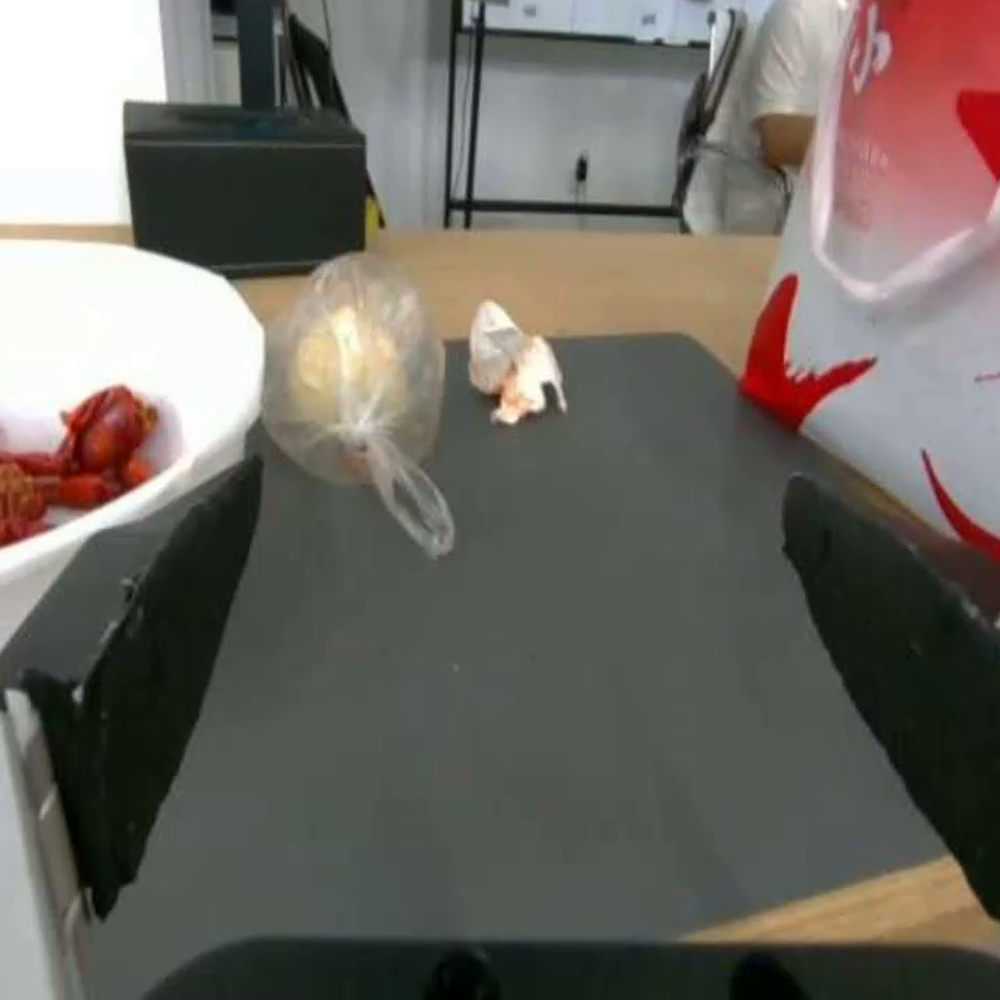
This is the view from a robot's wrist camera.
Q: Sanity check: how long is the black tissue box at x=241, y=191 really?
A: 197 mm.
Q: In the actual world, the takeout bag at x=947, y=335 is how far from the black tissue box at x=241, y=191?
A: 520 mm.
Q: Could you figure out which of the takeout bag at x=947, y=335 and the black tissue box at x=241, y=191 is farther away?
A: The black tissue box.
